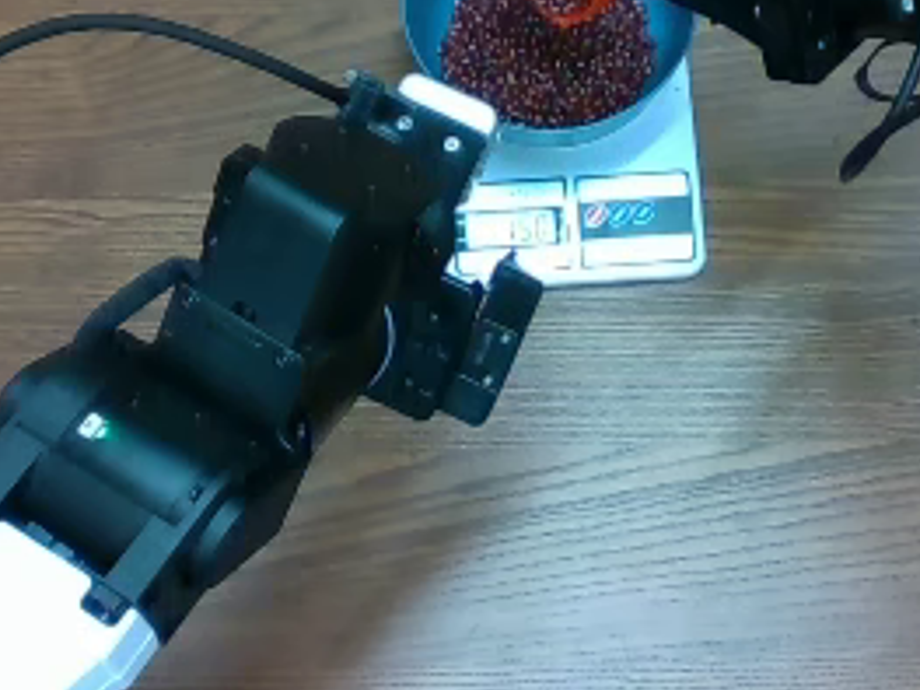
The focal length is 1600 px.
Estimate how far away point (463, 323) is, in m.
0.628
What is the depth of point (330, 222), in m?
0.488
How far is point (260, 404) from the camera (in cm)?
51.4
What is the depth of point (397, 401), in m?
0.646
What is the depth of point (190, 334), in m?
0.517
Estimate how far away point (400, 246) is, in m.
0.525
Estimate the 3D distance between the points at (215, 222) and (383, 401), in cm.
10.3
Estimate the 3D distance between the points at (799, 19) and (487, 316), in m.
0.196
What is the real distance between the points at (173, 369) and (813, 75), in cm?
33.6
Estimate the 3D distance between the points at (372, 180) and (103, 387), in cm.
10.6
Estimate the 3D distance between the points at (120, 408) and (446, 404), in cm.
20.6
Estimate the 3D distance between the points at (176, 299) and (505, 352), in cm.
17.3
